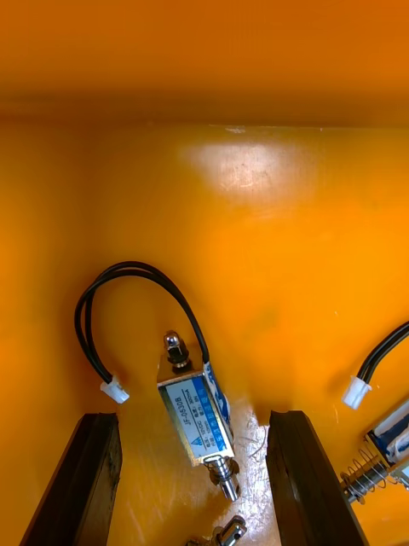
### Would you say the surface at (164, 105) is behind the surface at (66, 421), depth-wise, from the camera's view?
(A) Yes
(B) No
B

### How far off is the surface at (394, 237) from the surface at (17, 311)?
(A) 2.5cm
(B) 11.3cm
(C) 1.2cm
(D) 5.3cm
B

### Measure the surface at (131, 443) to the surface at (164, 105), straight line.
(A) 4.7cm
(B) 10.3cm
B

### How far does the camera sit from the surface at (44, 181)?
(A) 9.0cm
(B) 5.4cm
A

